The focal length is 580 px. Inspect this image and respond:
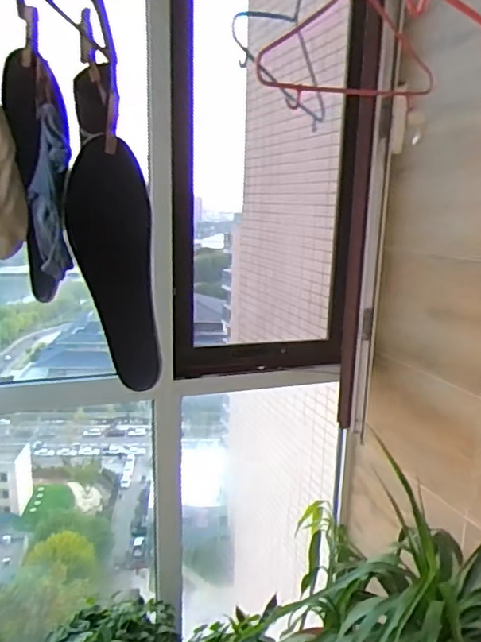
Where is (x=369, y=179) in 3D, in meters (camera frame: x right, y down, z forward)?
(0.237, -0.258, 1.082)

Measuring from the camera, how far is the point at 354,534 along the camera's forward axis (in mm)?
1533

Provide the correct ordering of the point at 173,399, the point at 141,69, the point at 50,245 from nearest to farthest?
the point at 50,245 → the point at 141,69 → the point at 173,399

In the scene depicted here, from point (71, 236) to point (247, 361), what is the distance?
99.9cm

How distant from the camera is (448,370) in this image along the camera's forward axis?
1340 millimetres

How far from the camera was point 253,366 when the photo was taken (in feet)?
5.223

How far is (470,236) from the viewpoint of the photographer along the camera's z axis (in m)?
1.243

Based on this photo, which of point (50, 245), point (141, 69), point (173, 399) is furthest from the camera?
point (173, 399)

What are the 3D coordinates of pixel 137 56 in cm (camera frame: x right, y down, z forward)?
(-22.7, -58.1, 132.1)

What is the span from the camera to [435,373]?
1.366 meters

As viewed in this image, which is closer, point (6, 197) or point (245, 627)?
point (6, 197)

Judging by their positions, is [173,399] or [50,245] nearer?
[50,245]

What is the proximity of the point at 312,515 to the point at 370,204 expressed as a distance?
0.893 meters

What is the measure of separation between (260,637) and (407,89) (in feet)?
4.283

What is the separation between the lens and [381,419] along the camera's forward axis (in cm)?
154.0

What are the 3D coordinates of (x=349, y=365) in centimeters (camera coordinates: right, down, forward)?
(21.6, 8.8, 114.0)

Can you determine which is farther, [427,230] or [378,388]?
[378,388]

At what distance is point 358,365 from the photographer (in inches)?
44.55

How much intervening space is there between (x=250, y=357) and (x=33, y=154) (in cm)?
104.1

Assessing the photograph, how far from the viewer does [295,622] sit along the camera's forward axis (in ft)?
4.324

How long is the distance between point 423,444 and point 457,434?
5.51 inches

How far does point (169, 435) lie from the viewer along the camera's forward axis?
1.448 m

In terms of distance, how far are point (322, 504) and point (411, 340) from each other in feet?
1.635
